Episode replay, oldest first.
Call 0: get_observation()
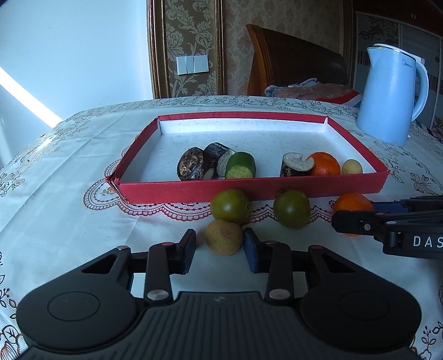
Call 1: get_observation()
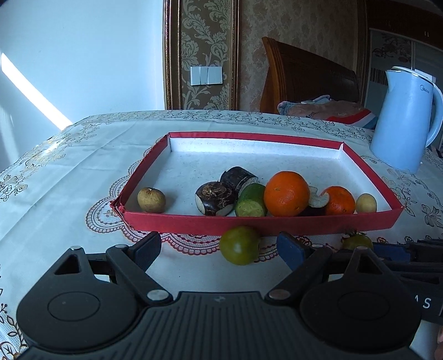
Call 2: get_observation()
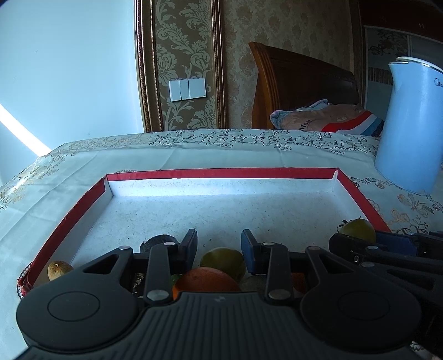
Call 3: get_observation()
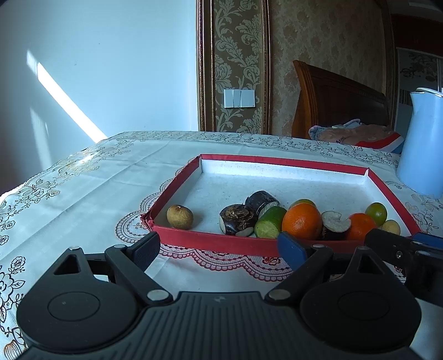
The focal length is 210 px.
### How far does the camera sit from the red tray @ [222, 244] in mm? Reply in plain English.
About 189 millimeters from the camera.

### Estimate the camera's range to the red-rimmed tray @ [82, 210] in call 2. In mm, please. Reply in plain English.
206 millimeters or so.

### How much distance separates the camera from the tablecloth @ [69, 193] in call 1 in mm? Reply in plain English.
It's roughly 241 millimeters from the lens.

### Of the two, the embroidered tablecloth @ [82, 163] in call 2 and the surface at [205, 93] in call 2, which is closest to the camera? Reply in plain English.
The embroidered tablecloth @ [82, 163] in call 2.

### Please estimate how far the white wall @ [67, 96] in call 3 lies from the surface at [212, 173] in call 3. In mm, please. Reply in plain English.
Best guess: 769 millimeters.

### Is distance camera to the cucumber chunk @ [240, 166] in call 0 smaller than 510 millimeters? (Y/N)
Y

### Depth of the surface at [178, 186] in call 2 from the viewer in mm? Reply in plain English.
That's 259 millimeters.

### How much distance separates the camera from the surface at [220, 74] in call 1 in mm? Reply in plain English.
917 millimeters or so.

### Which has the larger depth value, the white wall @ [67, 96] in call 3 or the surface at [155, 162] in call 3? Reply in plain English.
The white wall @ [67, 96] in call 3 is the farther one.

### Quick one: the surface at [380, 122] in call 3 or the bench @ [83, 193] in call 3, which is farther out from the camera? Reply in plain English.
The surface at [380, 122] in call 3, I'd say.

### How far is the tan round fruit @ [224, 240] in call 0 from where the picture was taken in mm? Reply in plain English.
Roughly 143 millimeters from the viewpoint.

